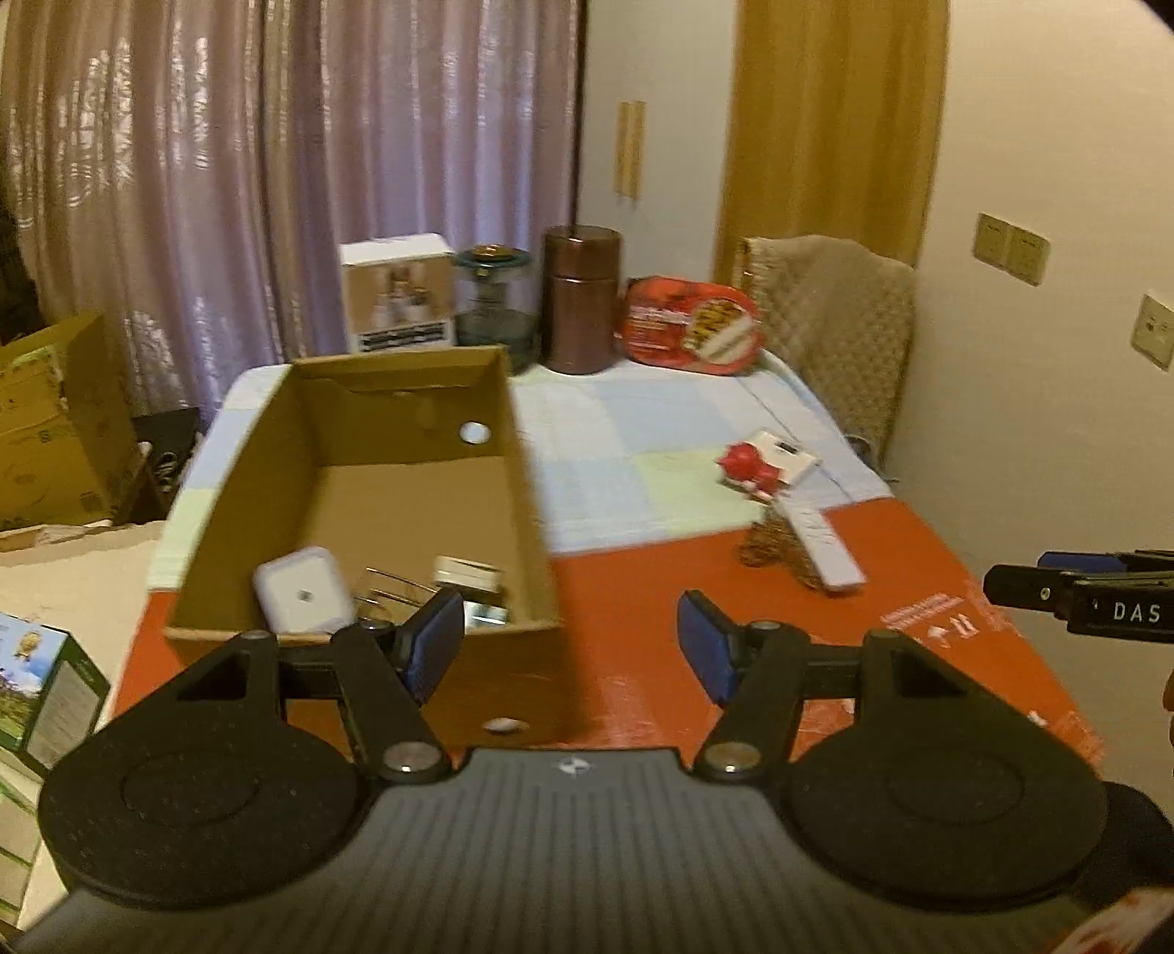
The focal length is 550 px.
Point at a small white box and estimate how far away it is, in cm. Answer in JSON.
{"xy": [468, 575], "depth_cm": 39.4}
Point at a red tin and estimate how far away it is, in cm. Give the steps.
Position in the image: (690, 323)
Endpoints: (622, 317), (764, 335)
Span in the image = √((764 - 622)² + (335 - 317)²) = 143 px
True span ≈ 20.8 cm
Depth = focal length · true span / span in the image = 550 · 20.8 / 143 = 80.0 cm
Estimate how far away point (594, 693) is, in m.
0.363
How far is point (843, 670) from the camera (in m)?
0.085
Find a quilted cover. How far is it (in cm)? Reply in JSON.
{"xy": [836, 323], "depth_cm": 88.5}
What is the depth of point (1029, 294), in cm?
68.6
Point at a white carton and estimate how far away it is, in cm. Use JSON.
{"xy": [396, 293], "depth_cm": 61.5}
